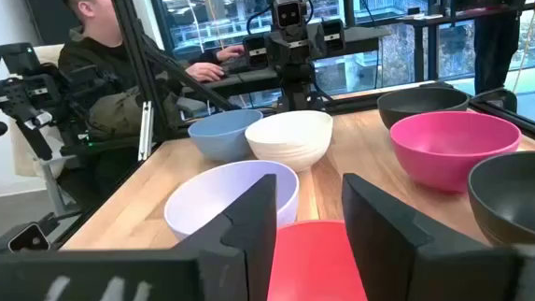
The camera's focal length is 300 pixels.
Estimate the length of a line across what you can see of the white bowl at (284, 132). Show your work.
Physical size ≈ 13.0 cm
Opposite edges: (248, 141), (330, 141)
Apparent size = 330 - 248 = 82 px
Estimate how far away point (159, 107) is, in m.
0.757
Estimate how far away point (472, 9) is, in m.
2.125
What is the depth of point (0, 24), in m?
1.908
